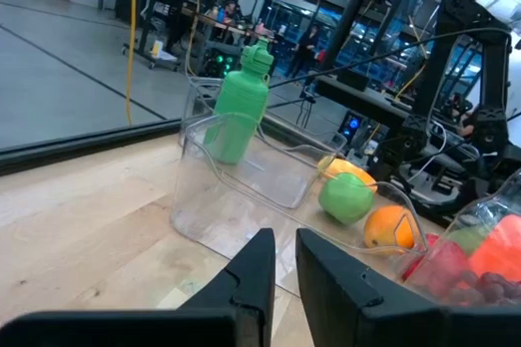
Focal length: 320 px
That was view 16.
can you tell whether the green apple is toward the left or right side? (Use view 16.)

right

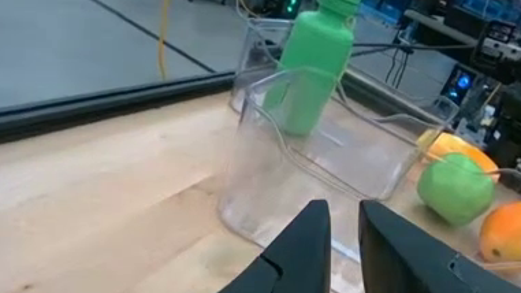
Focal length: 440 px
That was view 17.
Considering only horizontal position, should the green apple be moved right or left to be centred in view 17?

left

